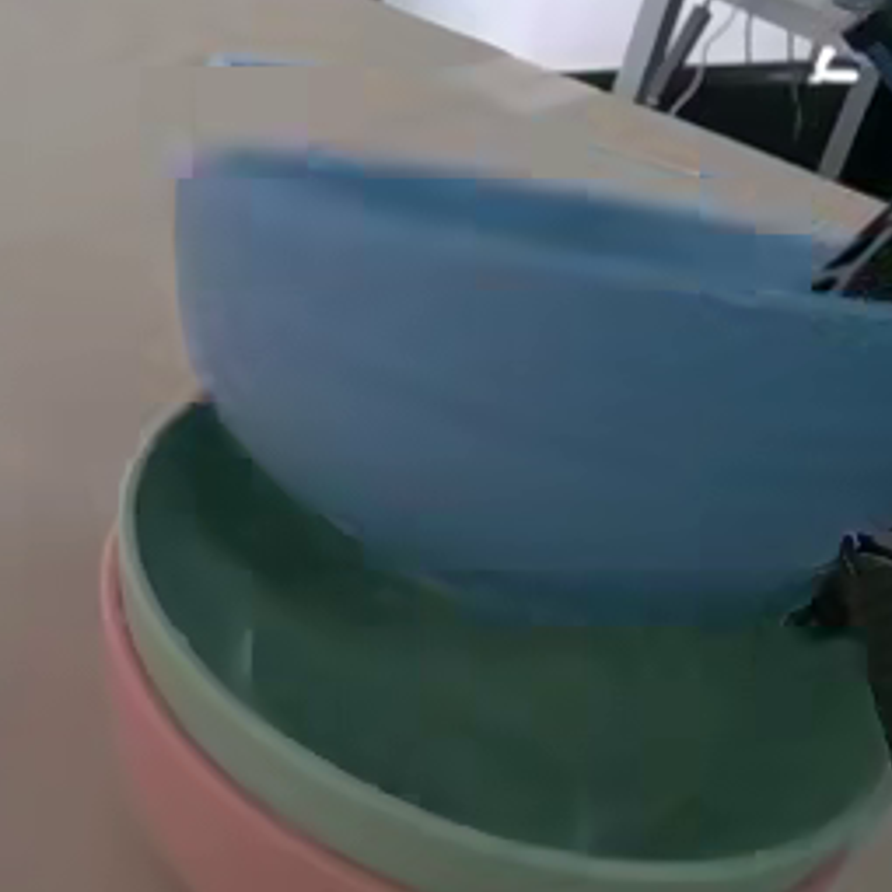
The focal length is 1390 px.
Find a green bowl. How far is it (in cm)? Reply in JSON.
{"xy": [613, 781], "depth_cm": 23.8}
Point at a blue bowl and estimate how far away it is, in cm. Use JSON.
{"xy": [582, 407], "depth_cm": 18.1}
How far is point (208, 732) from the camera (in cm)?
18.4
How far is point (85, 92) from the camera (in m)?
0.59
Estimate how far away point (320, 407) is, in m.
0.20
